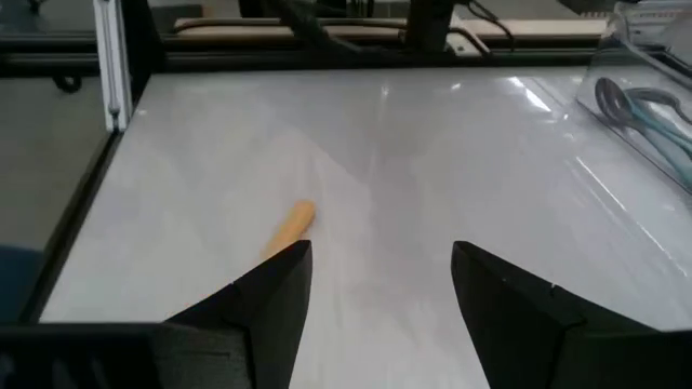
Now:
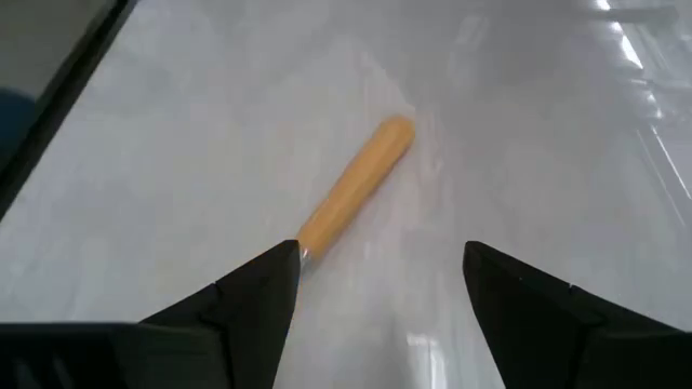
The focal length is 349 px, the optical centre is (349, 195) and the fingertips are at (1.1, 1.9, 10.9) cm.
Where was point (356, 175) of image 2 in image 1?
[280, 241]
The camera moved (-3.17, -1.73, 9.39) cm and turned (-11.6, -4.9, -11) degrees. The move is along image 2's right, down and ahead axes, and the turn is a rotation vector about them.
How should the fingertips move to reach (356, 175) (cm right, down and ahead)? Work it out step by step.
Same point in image 1: (280, 241)
Lens distortion: small
With the camera's turn undone = (280, 241) rotated by (11.6, 4.9, 11) degrees = (310, 159)
Parallax in x = 310 − 356 = -46 px
Pixels from centre = 310 − 349 = -39 px
Depth = (focal length × move right − pixels from centre × move ahead) ÷ parallax = (349 × (-3.17) − (-39) × 9.39) ÷ (-46) = (-1106.33 − (-366.21)) ÷ (-46) = -740.12 ÷ (-46) = 16.1 cm
Right of the camera = (x − centre x) × depth ÷ focal length = (356 − 349) × 16.1 ÷ 349 = 0.3 cm
Down from the camera = (y − centre y) × depth ÷ focal length = (175 − 195) × 16.1 ÷ 349 = -0.9 cm
Offset = (right, down, depth) − fingertips = (0.3, -0.9, 16.1) − (1.1, 1.9, 10.9) = (-0.8, -2.8, 5.2) cm
Between the fingers? no
